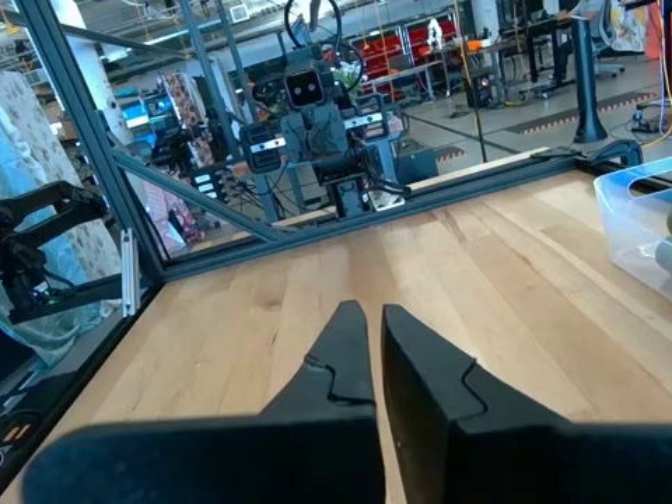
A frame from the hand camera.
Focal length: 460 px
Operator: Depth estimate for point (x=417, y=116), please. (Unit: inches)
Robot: 186.2 inches
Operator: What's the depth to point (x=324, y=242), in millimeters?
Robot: 739 millimeters
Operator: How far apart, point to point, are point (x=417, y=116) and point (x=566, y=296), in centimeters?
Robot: 459.3 centimeters
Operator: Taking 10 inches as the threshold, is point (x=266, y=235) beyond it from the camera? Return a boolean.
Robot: True
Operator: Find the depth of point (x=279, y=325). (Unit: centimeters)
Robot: 52.5 centimeters
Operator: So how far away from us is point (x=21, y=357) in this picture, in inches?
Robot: 108.7 inches
